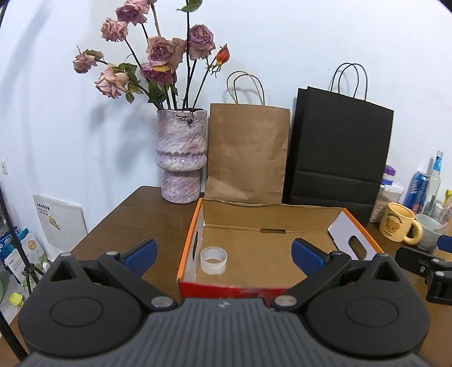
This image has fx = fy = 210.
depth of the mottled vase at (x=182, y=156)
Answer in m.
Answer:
About 0.485 m.
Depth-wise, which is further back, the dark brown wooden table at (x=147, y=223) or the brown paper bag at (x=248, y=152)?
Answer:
The brown paper bag.
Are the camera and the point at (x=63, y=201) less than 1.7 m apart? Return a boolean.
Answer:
True
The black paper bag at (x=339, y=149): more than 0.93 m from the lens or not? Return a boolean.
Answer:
False
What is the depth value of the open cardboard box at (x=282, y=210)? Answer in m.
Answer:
About 0.436 m.
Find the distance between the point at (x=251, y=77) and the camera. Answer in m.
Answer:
About 0.499 m.
